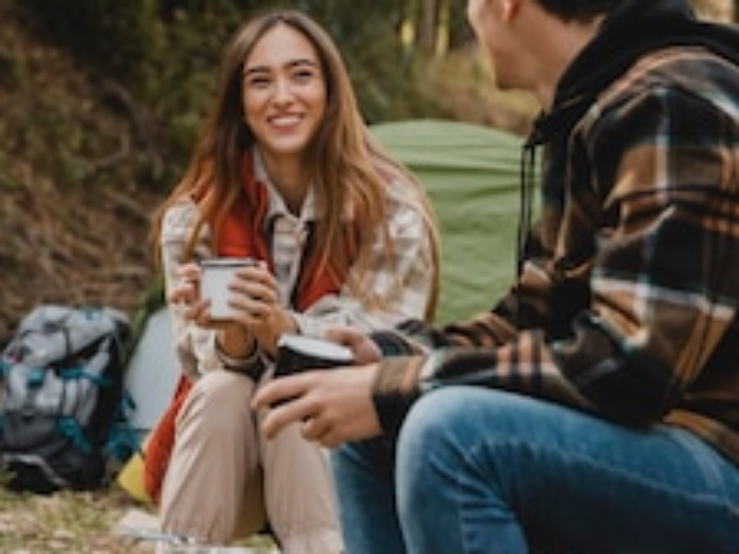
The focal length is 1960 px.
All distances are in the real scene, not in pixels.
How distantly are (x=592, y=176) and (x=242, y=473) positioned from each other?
1229 mm

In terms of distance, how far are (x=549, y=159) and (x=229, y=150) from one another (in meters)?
1.34

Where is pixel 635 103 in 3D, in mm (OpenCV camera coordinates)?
(288, -188, 2144)

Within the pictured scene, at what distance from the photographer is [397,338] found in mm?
2671

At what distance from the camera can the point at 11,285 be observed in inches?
499

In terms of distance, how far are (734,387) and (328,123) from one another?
5.04 ft

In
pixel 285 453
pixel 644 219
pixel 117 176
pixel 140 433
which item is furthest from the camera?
pixel 117 176

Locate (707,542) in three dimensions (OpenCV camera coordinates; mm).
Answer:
(366, 288, 2139)

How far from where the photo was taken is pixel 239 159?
3647 mm

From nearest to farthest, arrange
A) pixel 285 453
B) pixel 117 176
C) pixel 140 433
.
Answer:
pixel 285 453 → pixel 140 433 → pixel 117 176

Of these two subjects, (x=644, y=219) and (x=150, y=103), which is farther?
(x=150, y=103)

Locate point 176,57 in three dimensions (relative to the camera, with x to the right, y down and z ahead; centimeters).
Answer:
(-153, -174, 1550)

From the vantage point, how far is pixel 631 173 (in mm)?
2128

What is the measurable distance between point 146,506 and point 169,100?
988 centimetres

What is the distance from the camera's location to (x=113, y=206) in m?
14.2

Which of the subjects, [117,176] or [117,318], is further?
[117,176]

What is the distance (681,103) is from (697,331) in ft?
0.82

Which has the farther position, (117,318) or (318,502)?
(117,318)

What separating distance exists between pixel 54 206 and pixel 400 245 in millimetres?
10434

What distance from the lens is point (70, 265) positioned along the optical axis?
13.2 m

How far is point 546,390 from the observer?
2.14 meters

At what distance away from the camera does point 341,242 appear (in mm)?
3579

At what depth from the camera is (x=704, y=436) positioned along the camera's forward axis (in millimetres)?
2177
